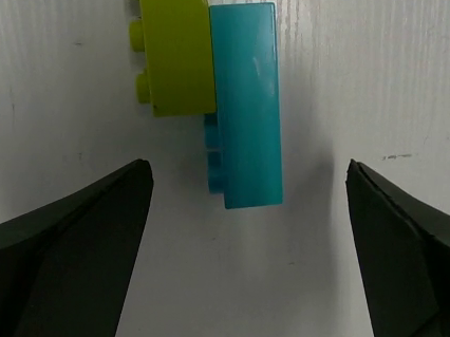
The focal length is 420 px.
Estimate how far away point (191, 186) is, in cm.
16.2
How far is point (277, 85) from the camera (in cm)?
12.8
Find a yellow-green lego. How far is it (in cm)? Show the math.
Position in the image: (172, 30)
Edge pixels: (129, 36), (210, 26)
Apparent size = sqrt((210 - 129)^2 + (36 - 26)^2) = 82 px
Physical size ≈ 2.5 cm
Distance from the camera = focal length * physical size / apparent size = 420 * 2.5 / 82 = 12.8 cm
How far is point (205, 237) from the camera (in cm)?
16.7
